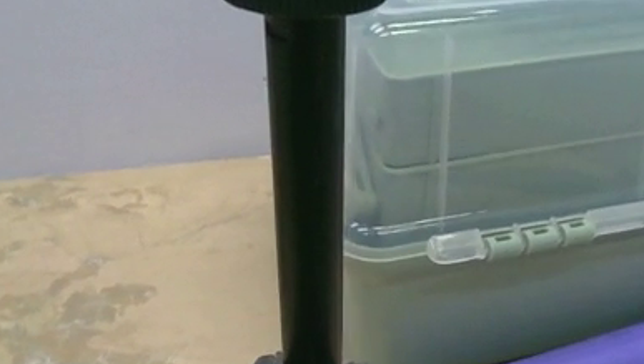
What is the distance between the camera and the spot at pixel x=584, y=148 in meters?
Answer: 0.342 m
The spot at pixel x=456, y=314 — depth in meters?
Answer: 0.370 m
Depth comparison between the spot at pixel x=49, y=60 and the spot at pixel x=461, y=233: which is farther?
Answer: the spot at pixel x=49, y=60
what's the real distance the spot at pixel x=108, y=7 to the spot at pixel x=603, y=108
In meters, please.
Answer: 0.404 m
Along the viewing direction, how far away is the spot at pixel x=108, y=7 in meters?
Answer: 0.587 m
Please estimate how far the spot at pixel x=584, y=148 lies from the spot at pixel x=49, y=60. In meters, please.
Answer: 0.436 m
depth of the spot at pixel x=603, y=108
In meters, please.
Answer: 0.336 m
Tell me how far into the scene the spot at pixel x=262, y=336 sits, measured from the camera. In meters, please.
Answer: 0.447 m
